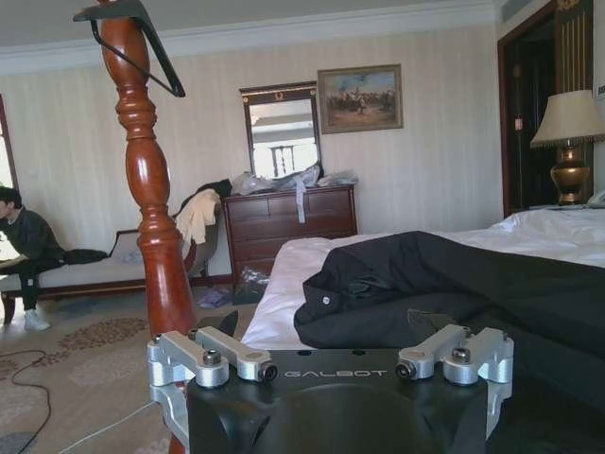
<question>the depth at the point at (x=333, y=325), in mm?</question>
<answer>524 millimetres</answer>
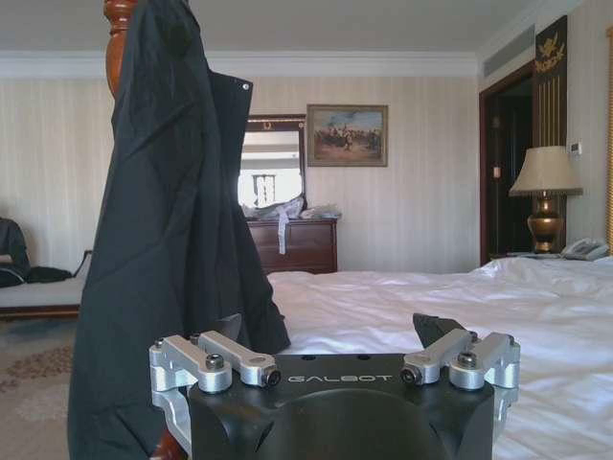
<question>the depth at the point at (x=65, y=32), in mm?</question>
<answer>3162 millimetres</answer>
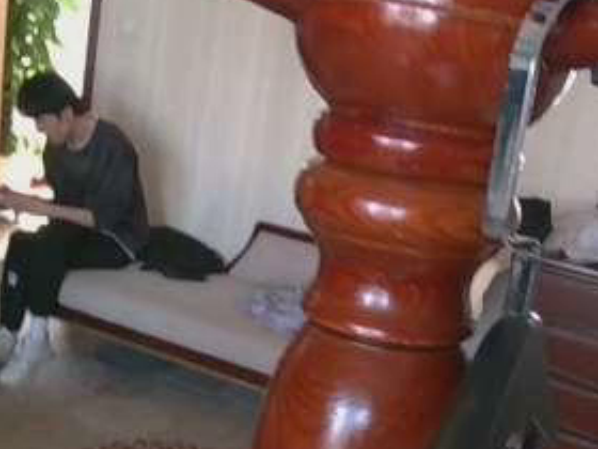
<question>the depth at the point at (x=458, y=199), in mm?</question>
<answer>251 millimetres</answer>
